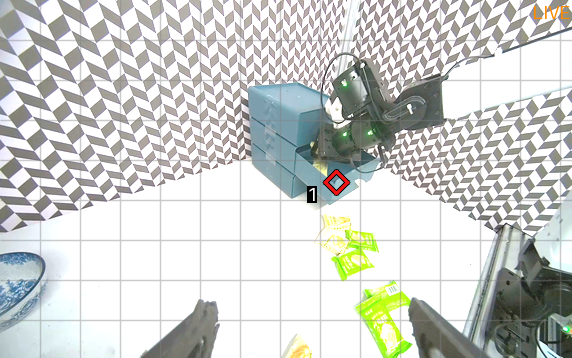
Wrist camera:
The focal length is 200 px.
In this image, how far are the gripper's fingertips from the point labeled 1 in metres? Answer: roughly 0.366 m
